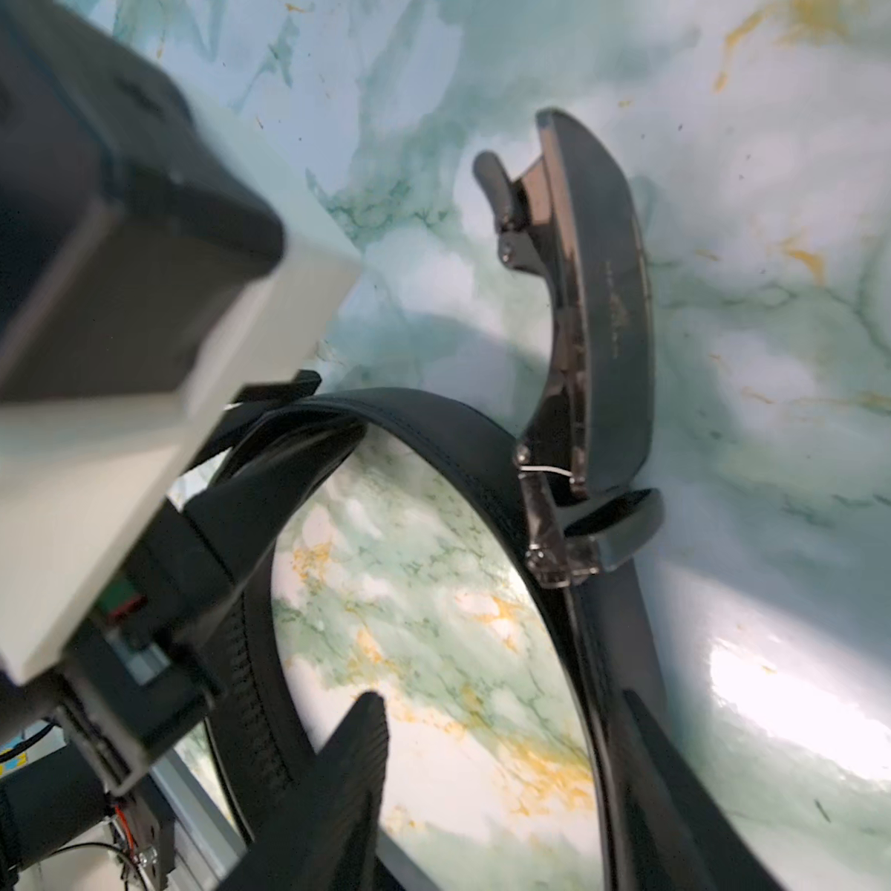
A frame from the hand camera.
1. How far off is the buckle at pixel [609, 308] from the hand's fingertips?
around 7.6 cm
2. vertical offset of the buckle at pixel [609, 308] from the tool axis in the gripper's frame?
6.7 cm up
